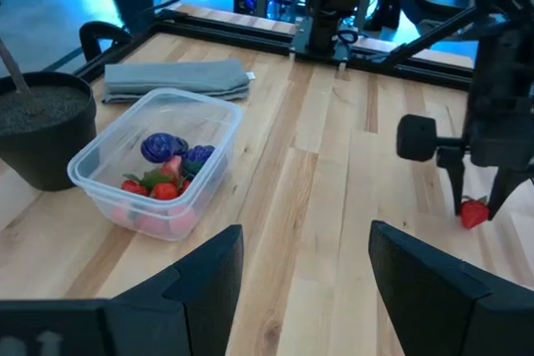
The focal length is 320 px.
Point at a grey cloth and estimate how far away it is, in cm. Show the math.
Position in the image: (218, 79)
Edges: (104, 82), (249, 79)
Size in pixels = sqrt((249 - 104)**2 + (82 - 79)**2) = 145 px
True size ~ 23.2 cm
Depth = focal length * true size / size in pixels = 320 * 23.2 / 145 = 51.2 cm
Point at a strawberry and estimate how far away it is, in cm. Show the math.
Position in the image: (475, 212)
Edges: (475, 200), (475, 225)
Size in pixels = 225 - 200 = 25 px
True size ~ 3.1 cm
Depth = focal length * true size / size in pixels = 320 * 3.1 / 25 = 39.7 cm
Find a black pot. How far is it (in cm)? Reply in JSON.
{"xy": [38, 151], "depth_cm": 32.2}
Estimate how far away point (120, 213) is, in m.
0.31
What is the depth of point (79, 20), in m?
2.81
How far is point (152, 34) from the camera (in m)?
0.70
